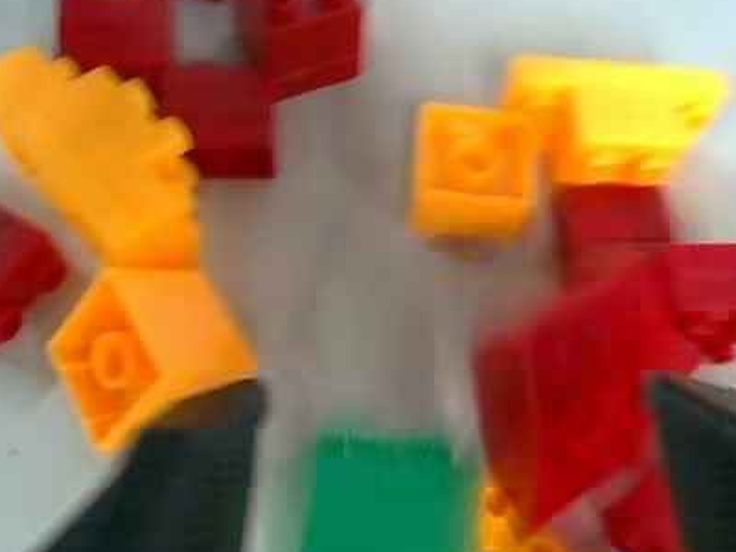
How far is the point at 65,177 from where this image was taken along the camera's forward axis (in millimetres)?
169

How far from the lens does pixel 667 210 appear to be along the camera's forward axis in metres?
0.20

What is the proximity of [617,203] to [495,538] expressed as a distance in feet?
0.32

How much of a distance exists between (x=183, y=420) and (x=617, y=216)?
0.14 meters

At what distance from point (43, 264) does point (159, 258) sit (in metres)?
0.03

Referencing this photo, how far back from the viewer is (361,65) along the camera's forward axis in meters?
0.22

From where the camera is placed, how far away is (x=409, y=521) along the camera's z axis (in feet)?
0.43

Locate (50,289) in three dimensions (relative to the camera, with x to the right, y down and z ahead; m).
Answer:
(-0.077, 0.004, 0.183)

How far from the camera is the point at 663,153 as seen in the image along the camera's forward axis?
19.5 cm

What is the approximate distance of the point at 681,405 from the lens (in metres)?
0.09

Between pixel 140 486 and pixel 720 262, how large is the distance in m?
0.15

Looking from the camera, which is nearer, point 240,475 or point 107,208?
point 240,475

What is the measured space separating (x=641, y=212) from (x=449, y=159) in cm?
5.5

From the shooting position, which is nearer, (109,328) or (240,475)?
(240,475)

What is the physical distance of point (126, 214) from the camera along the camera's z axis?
16.5 cm

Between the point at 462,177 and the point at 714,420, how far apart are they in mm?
116

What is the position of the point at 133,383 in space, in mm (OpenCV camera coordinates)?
(-48, 23, 153)

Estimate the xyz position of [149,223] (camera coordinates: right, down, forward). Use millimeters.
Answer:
(-47, -11, 164)

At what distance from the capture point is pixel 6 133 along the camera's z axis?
175mm

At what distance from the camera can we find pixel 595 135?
189mm
